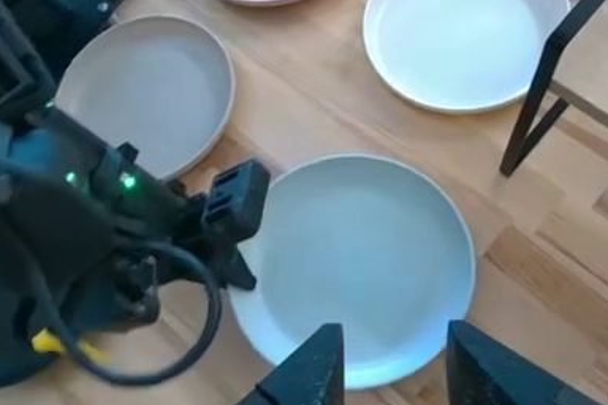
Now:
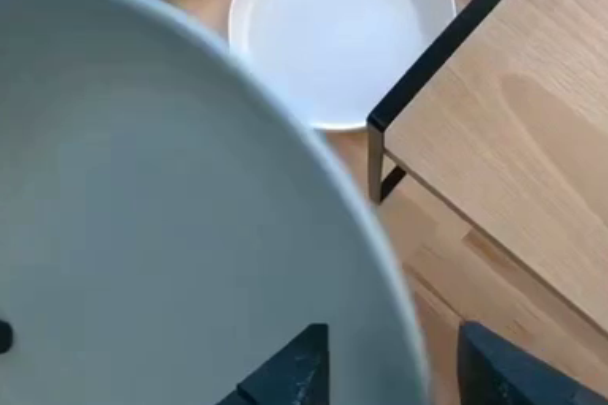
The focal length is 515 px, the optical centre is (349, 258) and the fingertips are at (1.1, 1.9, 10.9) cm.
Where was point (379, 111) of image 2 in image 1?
[557, 34]
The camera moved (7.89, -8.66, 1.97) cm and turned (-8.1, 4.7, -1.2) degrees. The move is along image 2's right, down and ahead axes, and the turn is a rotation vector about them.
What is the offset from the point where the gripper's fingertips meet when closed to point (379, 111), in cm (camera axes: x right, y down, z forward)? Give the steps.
Match in image 1: (557, 34)
Lens distortion: small
Corrected for the turn = (557, 34) rotated by (8.1, -4.7, 1.2) degrees = (528, -46)
Shift in y = -46 − 111 = -157 px
Pixels from centre = -46 − 258 = -304 px
Depth = (focal length × move down − pixels from centre × move ahead) ÷ shift = (515 × (-8.66) − (-304) × 1.97) ÷ (-157) = (-4459.9 − (-598.88)) ÷ (-157) = -3861.02 ÷ (-157) = 24.6 cm
Right of the camera = (x − centre x) × depth ÷ focal length = (379 − 349) × 24.6 ÷ 515 = 1.4 cm
Down from the camera = (y − centre y) × depth ÷ focal length = (111 − 258) × 24.6 ÷ 515 = -7.0 cm
Offset = (right, down, depth) − fingertips = (1.4, -7.0, 24.6) − (1.1, 1.9, 10.9) = (0.3, -8.9, 13.7) cm
Between the fingers? no
